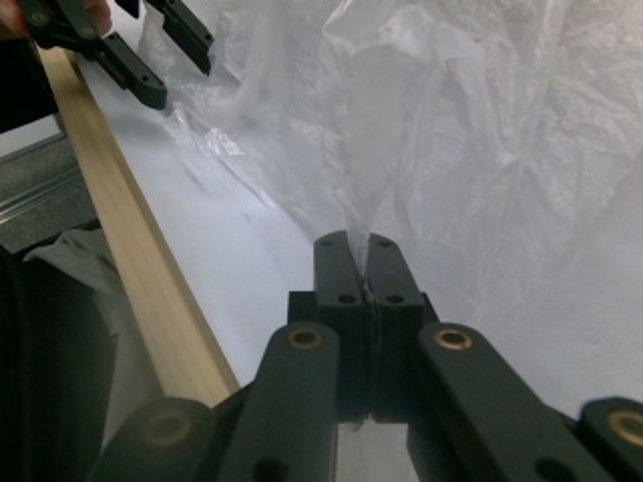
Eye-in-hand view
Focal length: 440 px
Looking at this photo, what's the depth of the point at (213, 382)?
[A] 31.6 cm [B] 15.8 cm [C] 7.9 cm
[B]
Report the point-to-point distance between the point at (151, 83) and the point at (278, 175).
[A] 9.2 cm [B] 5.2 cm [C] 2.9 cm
[A]
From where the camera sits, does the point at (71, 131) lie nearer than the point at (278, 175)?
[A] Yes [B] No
[B]
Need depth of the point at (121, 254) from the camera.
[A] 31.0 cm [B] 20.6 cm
[B]
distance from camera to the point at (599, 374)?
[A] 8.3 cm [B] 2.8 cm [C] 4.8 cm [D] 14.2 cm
[D]
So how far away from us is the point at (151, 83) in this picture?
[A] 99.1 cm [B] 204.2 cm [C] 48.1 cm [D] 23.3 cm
[D]
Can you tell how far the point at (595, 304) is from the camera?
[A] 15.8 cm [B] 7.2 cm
[A]
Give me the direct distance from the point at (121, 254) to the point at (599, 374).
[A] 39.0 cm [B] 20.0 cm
[B]
